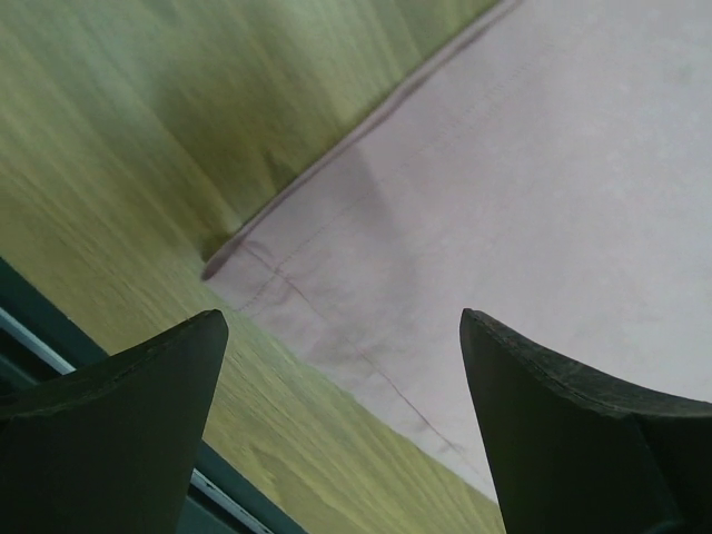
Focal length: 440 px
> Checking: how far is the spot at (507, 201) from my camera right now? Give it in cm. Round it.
approximately 19 cm
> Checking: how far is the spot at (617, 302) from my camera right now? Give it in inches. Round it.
approximately 9 in
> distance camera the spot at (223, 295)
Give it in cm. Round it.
approximately 18 cm
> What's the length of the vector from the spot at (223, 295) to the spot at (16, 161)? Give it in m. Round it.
approximately 0.08 m
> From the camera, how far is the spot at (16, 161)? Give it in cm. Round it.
approximately 14 cm
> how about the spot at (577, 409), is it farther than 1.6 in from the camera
yes
